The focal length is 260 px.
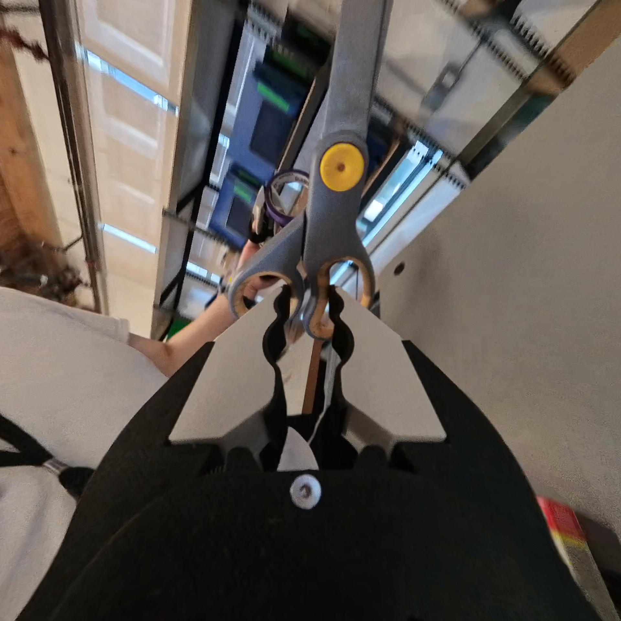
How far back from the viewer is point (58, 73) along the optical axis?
1.735m

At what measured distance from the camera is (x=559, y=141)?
38.8cm

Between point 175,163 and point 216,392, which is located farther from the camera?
point 175,163

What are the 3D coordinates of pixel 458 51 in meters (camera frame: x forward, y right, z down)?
(1.544, 0.875, -1.534)

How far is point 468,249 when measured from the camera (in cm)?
46.2

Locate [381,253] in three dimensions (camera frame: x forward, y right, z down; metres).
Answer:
(2.431, 0.659, -0.536)

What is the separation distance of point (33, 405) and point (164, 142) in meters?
2.644

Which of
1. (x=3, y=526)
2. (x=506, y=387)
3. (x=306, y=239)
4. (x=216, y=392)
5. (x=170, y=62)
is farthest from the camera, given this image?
(x=170, y=62)

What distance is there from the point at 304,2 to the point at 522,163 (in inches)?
74.68

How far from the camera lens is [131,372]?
0.290 meters

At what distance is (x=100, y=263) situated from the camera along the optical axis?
320.7cm

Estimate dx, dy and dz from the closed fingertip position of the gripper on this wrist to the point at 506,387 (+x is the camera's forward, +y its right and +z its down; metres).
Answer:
(0.155, 0.233, 0.104)

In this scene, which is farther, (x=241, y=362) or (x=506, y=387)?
(x=506, y=387)

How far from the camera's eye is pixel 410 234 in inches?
81.93

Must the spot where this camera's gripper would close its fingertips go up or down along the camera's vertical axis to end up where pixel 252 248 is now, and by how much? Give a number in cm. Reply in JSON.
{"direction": "up", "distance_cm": 10.6}

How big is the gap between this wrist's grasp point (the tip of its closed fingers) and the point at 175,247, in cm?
265.9

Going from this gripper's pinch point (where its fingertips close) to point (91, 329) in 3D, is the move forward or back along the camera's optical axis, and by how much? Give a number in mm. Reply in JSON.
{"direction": "forward", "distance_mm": 173}

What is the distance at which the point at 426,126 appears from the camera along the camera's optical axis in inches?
71.69

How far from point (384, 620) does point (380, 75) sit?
2.291 m

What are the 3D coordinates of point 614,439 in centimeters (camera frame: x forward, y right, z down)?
(21.6, 25.1, 10.7)

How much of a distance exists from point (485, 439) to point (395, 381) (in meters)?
0.025

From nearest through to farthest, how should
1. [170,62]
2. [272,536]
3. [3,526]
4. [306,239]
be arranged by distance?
[272,536], [306,239], [3,526], [170,62]

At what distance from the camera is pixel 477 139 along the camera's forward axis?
72.03 inches

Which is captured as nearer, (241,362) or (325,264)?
(241,362)

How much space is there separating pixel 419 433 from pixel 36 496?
1.162 ft

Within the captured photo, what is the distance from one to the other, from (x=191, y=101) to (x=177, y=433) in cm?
189.0

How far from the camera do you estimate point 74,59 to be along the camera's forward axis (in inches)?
70.22
